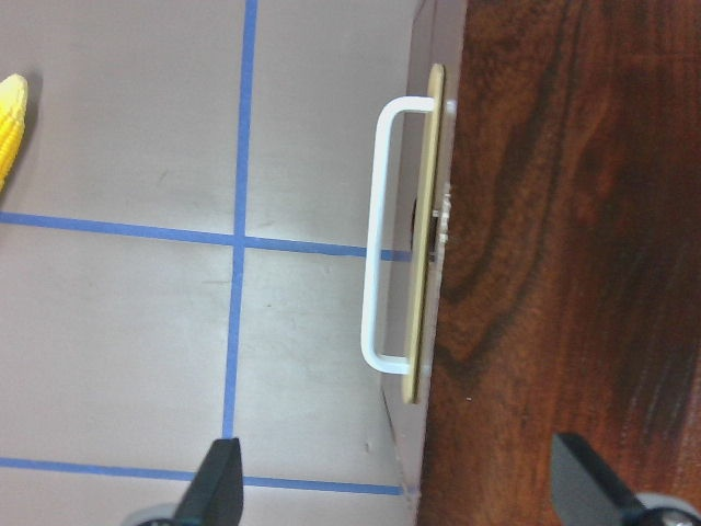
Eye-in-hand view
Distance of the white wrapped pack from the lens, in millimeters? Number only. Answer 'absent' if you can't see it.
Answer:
absent
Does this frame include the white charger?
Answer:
no
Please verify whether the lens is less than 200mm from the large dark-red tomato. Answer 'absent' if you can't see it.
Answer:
absent
